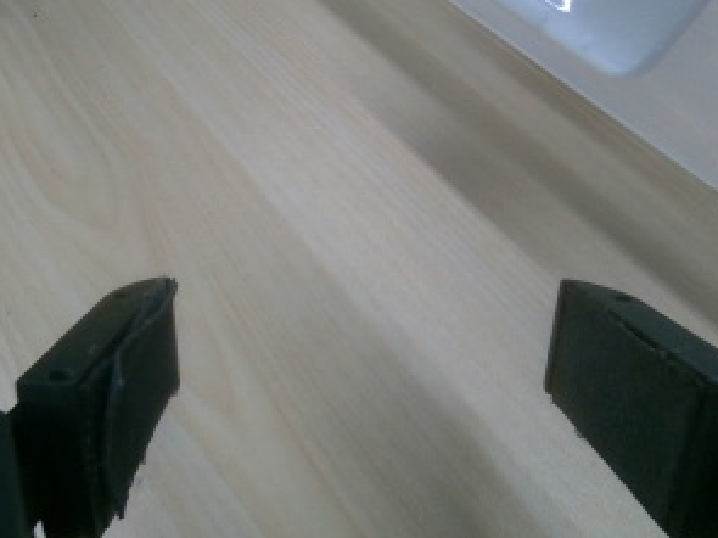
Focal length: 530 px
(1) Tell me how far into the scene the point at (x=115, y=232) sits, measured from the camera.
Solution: about 0.170 m
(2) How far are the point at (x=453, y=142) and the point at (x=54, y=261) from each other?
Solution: about 0.138 m
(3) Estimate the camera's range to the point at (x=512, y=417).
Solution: about 0.143 m
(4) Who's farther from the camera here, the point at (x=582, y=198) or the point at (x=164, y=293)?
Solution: the point at (x=582, y=198)
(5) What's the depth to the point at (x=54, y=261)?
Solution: about 0.167 m
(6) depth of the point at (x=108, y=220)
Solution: about 0.172 m
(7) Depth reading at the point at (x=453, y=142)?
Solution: about 0.179 m
